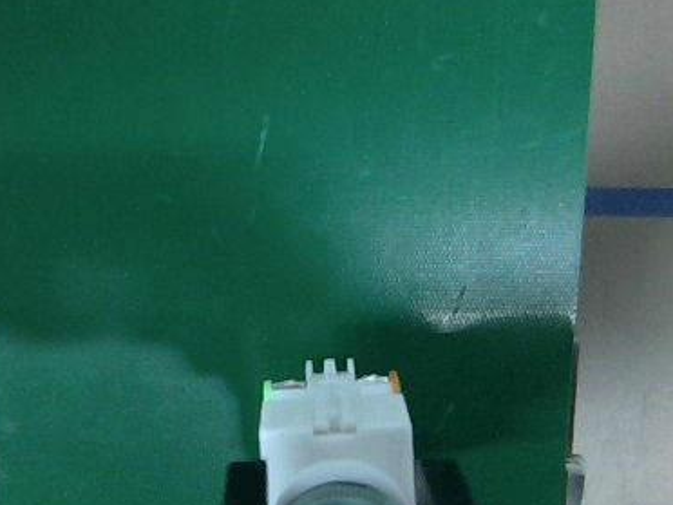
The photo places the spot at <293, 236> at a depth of 20.4 cm.
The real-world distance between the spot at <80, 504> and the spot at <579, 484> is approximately 12.8 cm.
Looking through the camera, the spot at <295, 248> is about 20.5 cm away.
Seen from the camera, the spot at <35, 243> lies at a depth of 19.6 cm.
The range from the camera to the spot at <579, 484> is 22.7 cm.
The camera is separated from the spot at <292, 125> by 19.9 cm.
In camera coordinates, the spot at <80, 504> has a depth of 20.9 cm.
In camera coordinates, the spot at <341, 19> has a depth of 19.7 cm.
